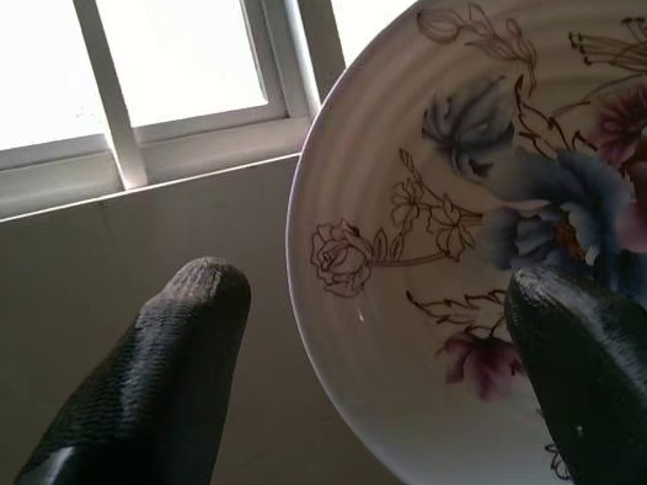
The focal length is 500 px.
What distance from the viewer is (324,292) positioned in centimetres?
21.0

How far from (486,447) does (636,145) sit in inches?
4.92

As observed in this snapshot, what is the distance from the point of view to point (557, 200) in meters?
0.194

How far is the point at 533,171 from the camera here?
198mm

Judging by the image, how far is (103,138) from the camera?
42.0 centimetres

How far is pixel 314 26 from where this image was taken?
0.500m

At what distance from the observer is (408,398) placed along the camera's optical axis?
0.642 feet

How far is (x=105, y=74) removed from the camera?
41.0 centimetres

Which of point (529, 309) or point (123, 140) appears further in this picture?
point (123, 140)

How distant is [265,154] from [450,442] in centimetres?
35.4

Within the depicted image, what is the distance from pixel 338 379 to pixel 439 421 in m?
0.041

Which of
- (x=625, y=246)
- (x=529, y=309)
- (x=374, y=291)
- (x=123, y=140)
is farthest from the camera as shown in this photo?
(x=123, y=140)

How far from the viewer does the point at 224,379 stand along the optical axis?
0.295 ft

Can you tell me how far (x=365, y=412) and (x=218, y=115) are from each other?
354mm

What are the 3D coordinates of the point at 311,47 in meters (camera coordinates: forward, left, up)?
(0.496, 0.012, 0.194)

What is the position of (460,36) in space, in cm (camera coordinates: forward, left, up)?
(19.8, -5.5, 8.3)

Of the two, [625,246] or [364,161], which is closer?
[625,246]

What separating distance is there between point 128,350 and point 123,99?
40.3 centimetres

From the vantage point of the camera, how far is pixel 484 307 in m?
0.201

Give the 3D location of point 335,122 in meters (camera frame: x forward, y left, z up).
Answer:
(0.209, -0.005, 0.050)

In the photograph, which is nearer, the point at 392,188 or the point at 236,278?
the point at 236,278

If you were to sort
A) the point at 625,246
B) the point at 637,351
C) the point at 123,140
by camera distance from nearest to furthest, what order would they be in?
the point at 637,351 → the point at 625,246 → the point at 123,140

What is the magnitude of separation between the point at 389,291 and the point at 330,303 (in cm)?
2.5
